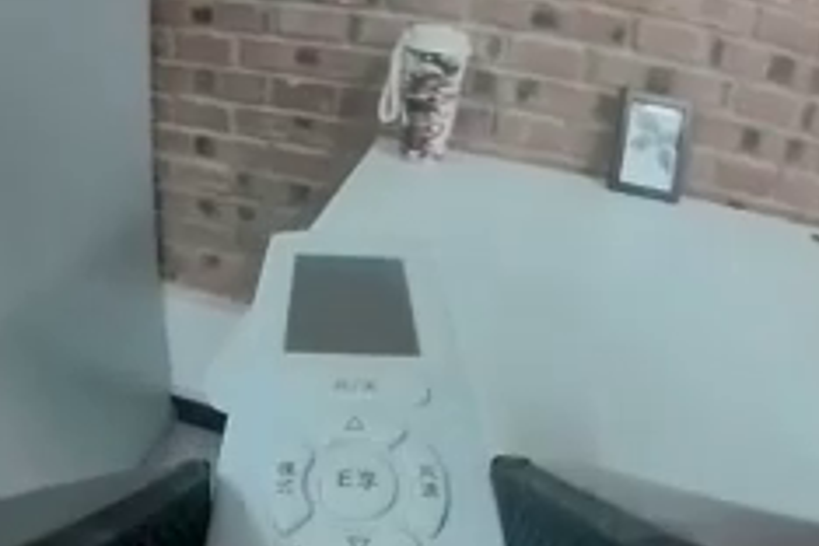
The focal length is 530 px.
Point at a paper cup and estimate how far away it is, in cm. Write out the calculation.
Position in the image: (421, 89)
Edge pixels: (407, 151), (439, 25)
Span in the image = √((439 − 407)² + (151 − 25)²) = 130 px
Actual span ≈ 17.2 cm
Depth = focal length × actual span ÷ span in the image = 530 × 17.2 ÷ 130 = 70.1 cm
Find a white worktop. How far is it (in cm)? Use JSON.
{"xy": [750, 344], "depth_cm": 42.8}
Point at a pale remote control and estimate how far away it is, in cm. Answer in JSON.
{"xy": [348, 372], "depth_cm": 10.7}
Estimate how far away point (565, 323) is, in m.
0.444
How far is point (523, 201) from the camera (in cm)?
65.9
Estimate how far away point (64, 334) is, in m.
0.703
